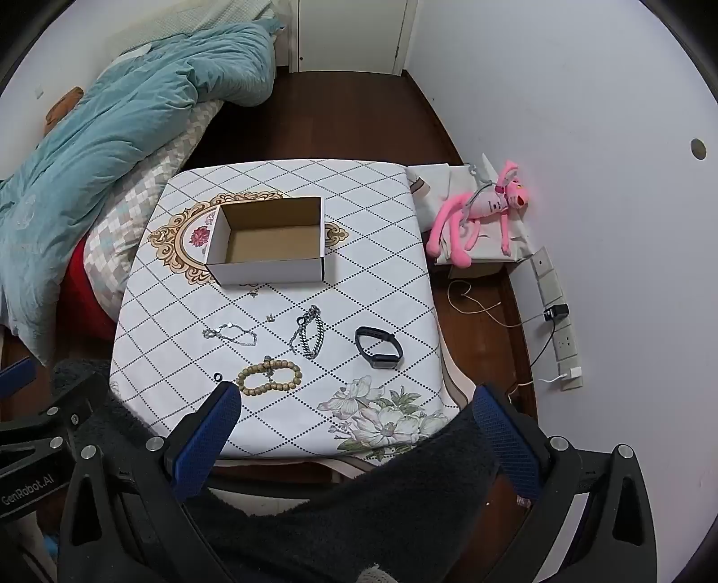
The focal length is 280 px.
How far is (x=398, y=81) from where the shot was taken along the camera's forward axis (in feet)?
5.492

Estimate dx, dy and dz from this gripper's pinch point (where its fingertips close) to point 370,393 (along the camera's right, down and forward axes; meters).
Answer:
(0.018, 0.089, 0.253)

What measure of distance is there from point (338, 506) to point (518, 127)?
113.2 cm

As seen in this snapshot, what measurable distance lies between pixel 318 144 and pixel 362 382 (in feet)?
4.121

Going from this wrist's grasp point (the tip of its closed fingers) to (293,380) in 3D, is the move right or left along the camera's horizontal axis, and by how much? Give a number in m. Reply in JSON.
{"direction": "left", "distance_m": 0.090}

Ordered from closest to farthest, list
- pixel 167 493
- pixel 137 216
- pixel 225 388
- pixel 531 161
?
pixel 167 493 < pixel 225 388 < pixel 137 216 < pixel 531 161

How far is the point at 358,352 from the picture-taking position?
1.321 feet

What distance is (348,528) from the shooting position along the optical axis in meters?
0.257

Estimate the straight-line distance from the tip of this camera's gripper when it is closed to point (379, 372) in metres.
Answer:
0.274

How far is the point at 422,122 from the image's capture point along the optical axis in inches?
55.43

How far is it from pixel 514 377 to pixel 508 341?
5.29 inches

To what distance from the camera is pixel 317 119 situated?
131.1 centimetres

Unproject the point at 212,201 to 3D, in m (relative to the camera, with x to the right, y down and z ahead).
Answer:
(-0.298, -0.215, 0.489)

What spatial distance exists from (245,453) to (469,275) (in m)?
0.835

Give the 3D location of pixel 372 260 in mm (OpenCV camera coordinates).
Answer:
(27, -75, 464)

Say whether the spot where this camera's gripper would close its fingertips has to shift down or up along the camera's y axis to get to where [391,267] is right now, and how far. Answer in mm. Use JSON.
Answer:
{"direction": "up", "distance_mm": 99}

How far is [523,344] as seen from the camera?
0.830 meters

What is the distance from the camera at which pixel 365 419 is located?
1.200ft

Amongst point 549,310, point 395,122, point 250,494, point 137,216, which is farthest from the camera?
point 395,122

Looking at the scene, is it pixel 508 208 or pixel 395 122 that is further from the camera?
pixel 395 122

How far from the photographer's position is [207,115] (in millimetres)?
680

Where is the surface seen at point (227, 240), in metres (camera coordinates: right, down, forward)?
(-0.228, -0.115, 0.442)

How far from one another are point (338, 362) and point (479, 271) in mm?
694

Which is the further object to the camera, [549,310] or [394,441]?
[549,310]

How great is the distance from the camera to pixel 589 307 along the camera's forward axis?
1.757 ft

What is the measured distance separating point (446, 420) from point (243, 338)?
0.329 meters

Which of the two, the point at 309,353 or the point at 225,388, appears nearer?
the point at 225,388
